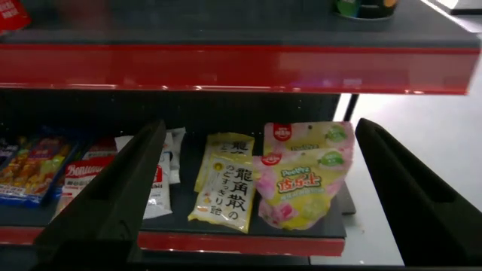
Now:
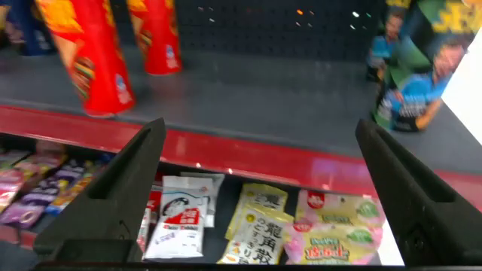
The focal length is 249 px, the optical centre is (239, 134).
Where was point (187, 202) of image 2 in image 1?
hidden
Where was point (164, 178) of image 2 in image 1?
[116, 139]
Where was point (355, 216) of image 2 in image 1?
[324, 142]
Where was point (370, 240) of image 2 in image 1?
[341, 161]
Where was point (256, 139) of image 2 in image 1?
[197, 40]
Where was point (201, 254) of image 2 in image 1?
[170, 211]
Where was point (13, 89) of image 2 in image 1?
out of view
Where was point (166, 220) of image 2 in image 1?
hidden
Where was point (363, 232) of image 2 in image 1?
[333, 154]
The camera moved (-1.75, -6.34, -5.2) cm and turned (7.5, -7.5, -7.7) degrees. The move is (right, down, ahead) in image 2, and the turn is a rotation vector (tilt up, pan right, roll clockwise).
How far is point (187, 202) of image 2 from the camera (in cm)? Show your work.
Match in image 1: hidden, so can't triangulate
Depth ≈ 67.7 cm
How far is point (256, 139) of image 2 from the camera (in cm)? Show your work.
Match in image 1: (197, 40)
Lens distortion: small
With the camera's turn undone = (197, 40) rotated by (-7.5, 7.5, 7.7) degrees = (241, 74)
Disparity in y = 74 - 139 = -65 px
Pixels from centre = 74 - 134 = -60 px
Depth = (focal length × move down - pixels from centre × move ahead) / disparity = (249 × (-6.34) - (-60) × (-5.2)) / (-65) = (-1578.66 - 312) / (-65) = -1890.66 / (-65) = 29.1 cm
